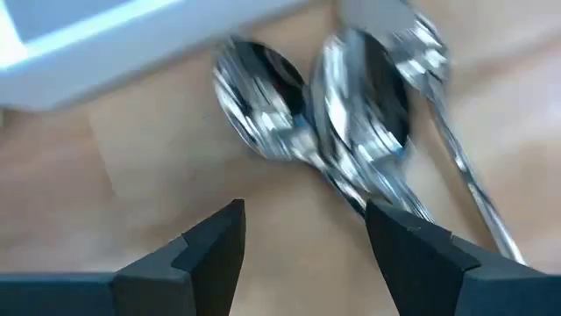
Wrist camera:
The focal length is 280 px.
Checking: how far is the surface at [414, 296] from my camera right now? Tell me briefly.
Roughly 75 millimeters from the viewpoint.
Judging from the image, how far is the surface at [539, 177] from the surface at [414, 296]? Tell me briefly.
Straight line: 110 millimeters.
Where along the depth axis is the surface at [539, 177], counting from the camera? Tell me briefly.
Estimated at 135 millimeters.
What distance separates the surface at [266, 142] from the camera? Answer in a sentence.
It's 117 millimeters away.
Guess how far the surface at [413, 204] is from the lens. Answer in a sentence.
I'd say 121 millimeters.
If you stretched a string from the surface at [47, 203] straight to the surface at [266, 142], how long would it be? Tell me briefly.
Roughly 95 millimeters.
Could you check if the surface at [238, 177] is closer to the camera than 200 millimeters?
Yes
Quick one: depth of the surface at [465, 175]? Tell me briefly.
131 millimeters, roughly.
